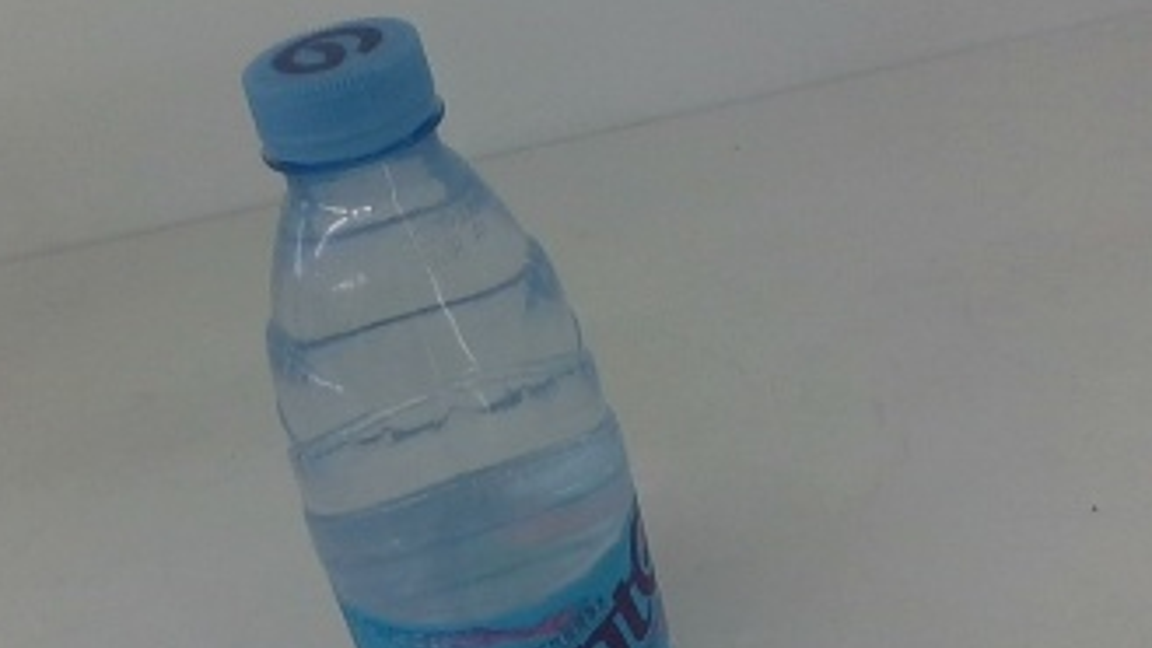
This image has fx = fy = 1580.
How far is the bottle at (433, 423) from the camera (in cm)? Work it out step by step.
Real span ≈ 6.0 cm
Endpoints: (291, 461), (596, 380)
Span in pixels = √((596 - 291)² + (461 - 380)²) = 316 px
Depth = focal length × real span / span in pixels = 1580 × 6.0 / 316 = 30.0 cm
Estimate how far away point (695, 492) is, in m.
0.416
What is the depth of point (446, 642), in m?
0.300
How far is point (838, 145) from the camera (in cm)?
58.1
